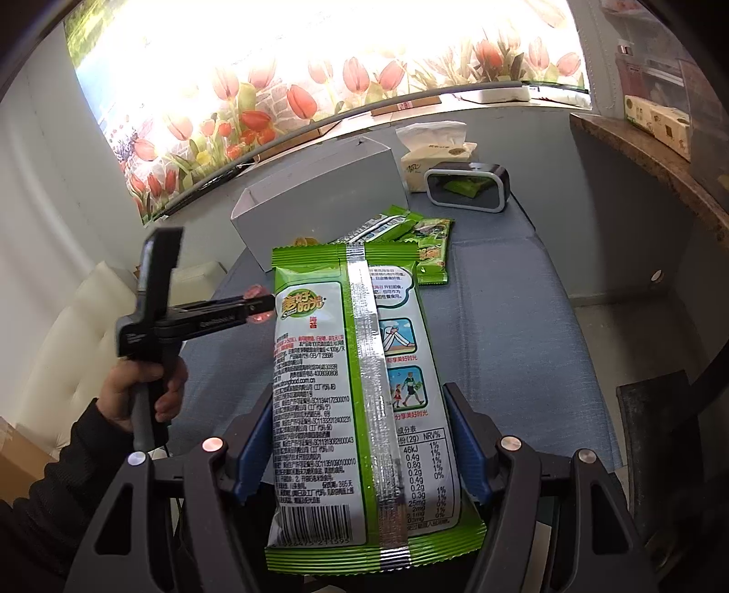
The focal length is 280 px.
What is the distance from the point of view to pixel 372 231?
0.383 m

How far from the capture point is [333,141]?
2.018 feet

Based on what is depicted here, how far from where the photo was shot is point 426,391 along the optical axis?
9.7 cm

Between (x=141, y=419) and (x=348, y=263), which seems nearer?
(x=348, y=263)

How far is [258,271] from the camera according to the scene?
0.502m

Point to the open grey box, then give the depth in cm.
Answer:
(319, 191), 41.4 cm

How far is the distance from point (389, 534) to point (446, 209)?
18.23 inches

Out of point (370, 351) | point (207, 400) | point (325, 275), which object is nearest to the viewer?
point (370, 351)

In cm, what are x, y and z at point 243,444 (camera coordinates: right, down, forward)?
(-3.6, 4.0, 7.5)

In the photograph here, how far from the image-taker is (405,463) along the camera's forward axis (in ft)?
0.270

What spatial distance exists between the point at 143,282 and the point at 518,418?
332 mm

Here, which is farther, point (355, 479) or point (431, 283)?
point (431, 283)

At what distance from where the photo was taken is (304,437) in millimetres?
85

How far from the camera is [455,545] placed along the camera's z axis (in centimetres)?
6.4

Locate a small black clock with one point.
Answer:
(467,187)

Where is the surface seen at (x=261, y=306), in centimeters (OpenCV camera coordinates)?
(-10.6, -0.9, 29.4)

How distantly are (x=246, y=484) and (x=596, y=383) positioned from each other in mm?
272

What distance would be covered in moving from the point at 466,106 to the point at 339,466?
74.8cm

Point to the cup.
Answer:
(256,292)

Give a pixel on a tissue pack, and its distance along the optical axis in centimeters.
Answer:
(433,155), 43.2 centimeters

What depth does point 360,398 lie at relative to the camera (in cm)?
9.3
